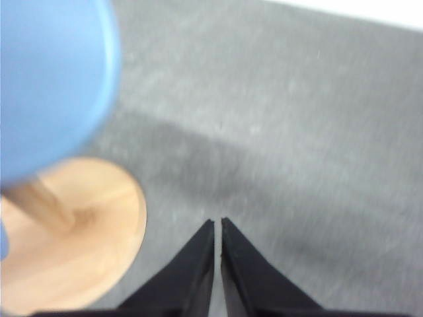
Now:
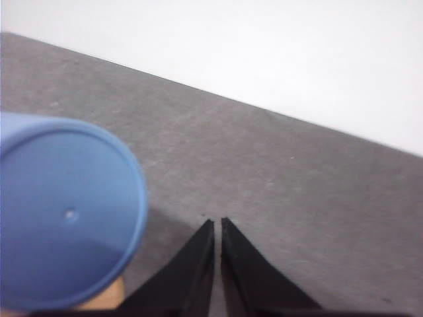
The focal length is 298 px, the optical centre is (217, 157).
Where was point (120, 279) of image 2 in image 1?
[140, 192]
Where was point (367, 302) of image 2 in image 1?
[404, 200]
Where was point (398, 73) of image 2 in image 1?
out of view
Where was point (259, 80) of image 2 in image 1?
out of view
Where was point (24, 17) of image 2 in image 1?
out of view
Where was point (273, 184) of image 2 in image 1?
[297, 86]
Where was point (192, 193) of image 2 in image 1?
[207, 103]
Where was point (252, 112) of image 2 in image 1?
[269, 6]
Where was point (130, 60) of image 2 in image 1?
out of view
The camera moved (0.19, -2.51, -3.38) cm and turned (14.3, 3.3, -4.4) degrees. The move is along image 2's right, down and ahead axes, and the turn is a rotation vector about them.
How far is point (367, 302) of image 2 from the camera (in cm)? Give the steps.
Match in image 1: (404, 200)
Lens distortion: small
Without the rotation = (404, 200) rotated by (-14.3, -3.3, 4.4) degrees = (387, 292)
Shift in x = 387 − 367 = 20 px
Pixels from centre = 387 − 217 = 170 px
Depth = (focal length × move right − pixels from centre × move ahead) / shift = (298 × 0.19 − 170 × (-3.38)) / 20 = (56.62 − (-574.6)) / 20 = 631.22 / 20 = 31.6 cm
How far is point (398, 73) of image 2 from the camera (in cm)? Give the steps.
Match in image 1: out of view, so can't triangulate
Depth ≈ 44.4 cm
